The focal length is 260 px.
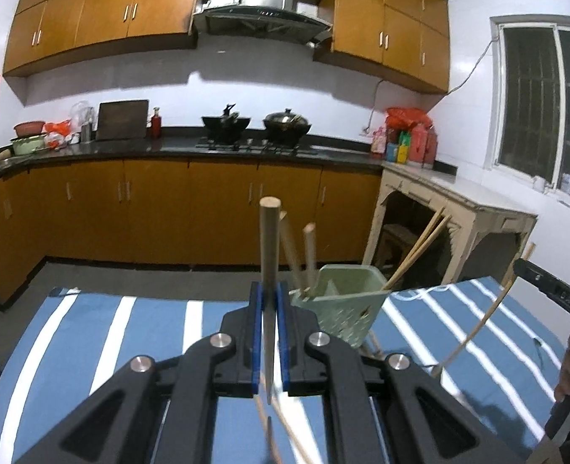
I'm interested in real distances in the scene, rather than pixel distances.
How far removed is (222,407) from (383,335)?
1.013 feet

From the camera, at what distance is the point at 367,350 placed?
15.59 inches

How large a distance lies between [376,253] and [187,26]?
6.248ft

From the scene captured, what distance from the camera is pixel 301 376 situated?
6.6cm

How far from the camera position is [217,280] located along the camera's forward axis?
1541 millimetres

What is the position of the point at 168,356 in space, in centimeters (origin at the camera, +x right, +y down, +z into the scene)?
(-17.2, 18.8, 32.7)

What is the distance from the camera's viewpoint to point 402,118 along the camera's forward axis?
1832 millimetres

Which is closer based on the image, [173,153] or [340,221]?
[173,153]

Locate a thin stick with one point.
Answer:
[481, 323]

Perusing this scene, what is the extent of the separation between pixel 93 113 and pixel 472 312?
7.844 feet

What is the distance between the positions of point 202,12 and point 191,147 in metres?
0.84

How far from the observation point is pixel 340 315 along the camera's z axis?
0.32 meters

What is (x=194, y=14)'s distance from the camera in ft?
3.44

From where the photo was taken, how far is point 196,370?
6.2cm

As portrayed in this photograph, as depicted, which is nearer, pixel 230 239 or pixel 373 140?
pixel 230 239

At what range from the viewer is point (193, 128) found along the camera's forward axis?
1.68m

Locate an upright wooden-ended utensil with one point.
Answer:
(270, 247)

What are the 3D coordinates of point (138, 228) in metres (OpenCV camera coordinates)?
(-0.868, -0.019, 1.356)

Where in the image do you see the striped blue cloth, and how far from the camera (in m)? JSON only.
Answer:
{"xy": [102, 352], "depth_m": 0.292}

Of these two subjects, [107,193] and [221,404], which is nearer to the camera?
[221,404]
